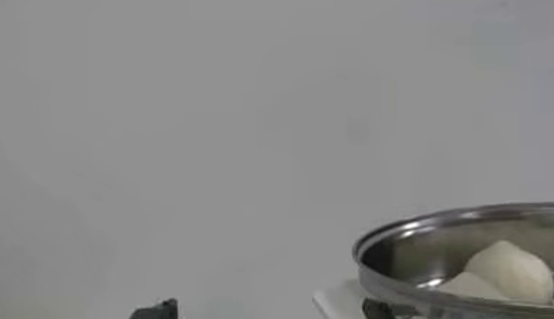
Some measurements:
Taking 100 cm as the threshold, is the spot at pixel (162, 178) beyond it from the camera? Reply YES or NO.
NO

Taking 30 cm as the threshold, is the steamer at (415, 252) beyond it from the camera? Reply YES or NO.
YES

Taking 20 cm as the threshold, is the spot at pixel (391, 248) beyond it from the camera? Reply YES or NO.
YES

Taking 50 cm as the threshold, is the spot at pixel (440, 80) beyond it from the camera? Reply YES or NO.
YES

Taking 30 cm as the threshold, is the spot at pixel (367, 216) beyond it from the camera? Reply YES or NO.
YES

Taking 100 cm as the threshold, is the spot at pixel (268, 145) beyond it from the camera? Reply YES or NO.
NO

